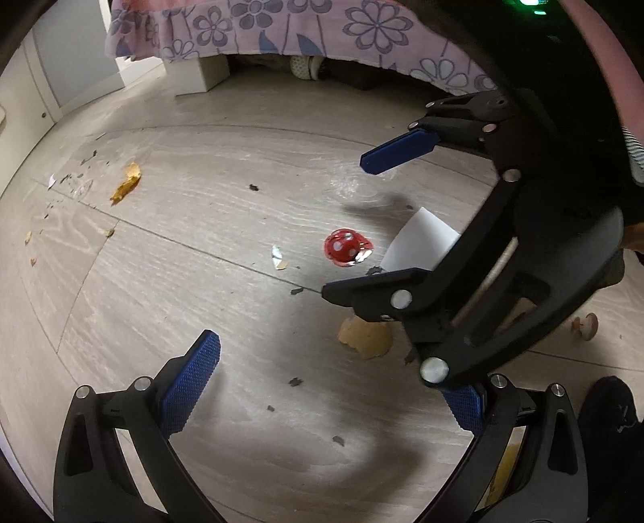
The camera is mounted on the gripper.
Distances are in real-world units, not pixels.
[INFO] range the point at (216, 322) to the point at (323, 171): 15.8 centimetres
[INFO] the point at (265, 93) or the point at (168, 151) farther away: The point at (265, 93)
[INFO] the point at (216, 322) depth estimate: 15.6 centimetres
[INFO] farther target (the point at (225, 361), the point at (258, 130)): The point at (258, 130)
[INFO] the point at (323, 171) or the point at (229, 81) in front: The point at (323, 171)
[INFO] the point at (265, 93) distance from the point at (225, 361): 36.5 centimetres
